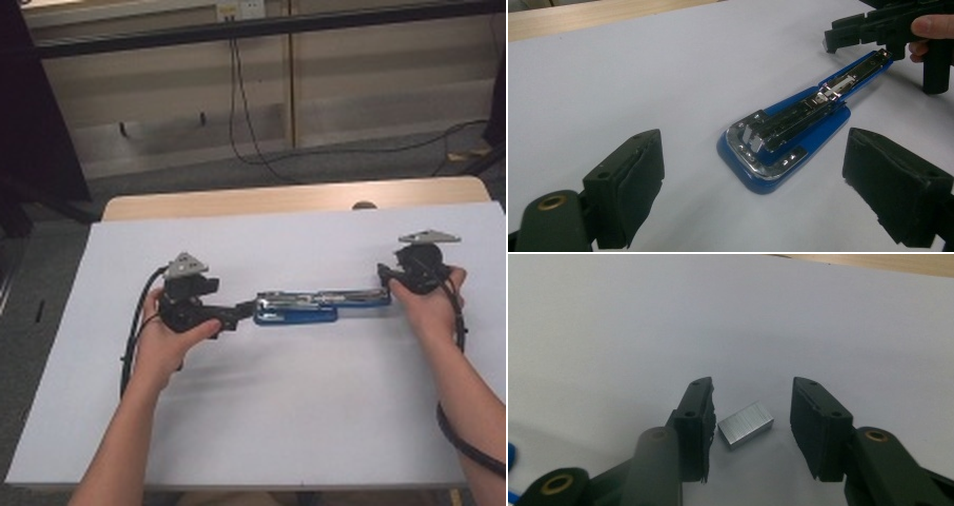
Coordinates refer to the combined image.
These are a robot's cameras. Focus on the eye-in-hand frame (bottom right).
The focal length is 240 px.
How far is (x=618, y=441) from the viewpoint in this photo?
4.44 inches

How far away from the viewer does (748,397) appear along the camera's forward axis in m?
0.125

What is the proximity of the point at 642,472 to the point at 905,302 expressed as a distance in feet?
0.658

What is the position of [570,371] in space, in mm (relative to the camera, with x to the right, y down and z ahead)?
(-95, -5, 138)

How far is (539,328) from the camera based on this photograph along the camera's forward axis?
15.9 centimetres

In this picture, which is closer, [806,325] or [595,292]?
[806,325]

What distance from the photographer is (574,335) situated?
0.155 metres

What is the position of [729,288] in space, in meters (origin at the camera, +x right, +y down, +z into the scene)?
(-0.002, -0.070, 0.180)

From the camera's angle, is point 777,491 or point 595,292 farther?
point 595,292

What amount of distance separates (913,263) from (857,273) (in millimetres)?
92

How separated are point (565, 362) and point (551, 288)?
0.087 metres

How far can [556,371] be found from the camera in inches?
5.41

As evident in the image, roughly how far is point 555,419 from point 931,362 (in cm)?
21.0

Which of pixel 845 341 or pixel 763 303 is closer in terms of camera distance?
pixel 845 341

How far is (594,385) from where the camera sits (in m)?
0.131

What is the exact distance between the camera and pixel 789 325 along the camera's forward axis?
0.157 m

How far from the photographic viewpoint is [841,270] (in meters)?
0.193
